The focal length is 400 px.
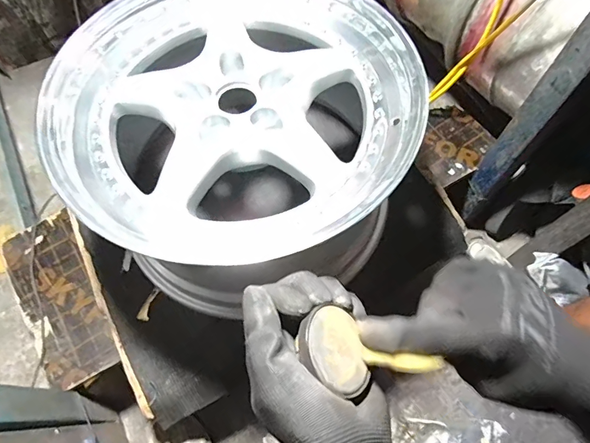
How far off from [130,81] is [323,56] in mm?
284

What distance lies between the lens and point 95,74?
565 mm

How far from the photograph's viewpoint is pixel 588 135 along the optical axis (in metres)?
0.741

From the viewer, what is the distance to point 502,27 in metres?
0.612

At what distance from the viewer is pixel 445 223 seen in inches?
28.38

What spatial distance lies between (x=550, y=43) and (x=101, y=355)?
83.6 cm

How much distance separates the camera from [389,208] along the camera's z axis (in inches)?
28.13

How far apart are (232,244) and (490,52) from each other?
1.835ft

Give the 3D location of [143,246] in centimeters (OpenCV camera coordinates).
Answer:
(-16.4, 2.8, 43.4)

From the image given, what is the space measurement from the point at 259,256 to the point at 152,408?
0.354 m

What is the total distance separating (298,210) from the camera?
485 mm

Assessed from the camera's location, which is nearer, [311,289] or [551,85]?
[311,289]

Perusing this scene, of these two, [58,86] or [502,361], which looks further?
[58,86]

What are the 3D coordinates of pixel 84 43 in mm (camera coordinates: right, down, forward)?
(-293, -248, 558)

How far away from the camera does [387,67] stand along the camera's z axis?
575 millimetres

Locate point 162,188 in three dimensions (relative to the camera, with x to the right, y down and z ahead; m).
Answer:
(-0.164, -0.041, 0.499)

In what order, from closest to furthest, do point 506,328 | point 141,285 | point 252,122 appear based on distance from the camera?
1. point 506,328
2. point 252,122
3. point 141,285

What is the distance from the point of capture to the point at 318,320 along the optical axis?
249 mm

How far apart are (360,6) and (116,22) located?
1.168ft

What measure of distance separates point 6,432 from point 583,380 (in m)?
0.563

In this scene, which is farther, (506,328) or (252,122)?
(252,122)

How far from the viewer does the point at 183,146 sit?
51.0cm

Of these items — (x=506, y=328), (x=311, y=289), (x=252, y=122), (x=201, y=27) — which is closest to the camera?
(x=506, y=328)
